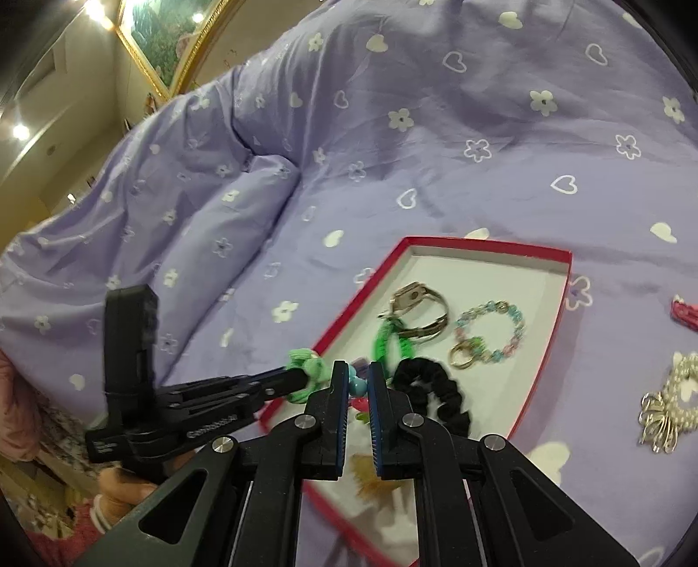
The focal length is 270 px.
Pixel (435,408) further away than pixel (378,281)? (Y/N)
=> N.
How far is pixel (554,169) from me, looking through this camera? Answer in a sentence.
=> That's 246 mm.
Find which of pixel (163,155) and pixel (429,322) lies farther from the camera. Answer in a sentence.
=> Pixel (163,155) is farther.
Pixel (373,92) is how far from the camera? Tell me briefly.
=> About 364 mm.
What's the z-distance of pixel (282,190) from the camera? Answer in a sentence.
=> I'd say 617 mm.
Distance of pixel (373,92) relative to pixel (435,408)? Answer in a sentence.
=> I'd say 477 mm.
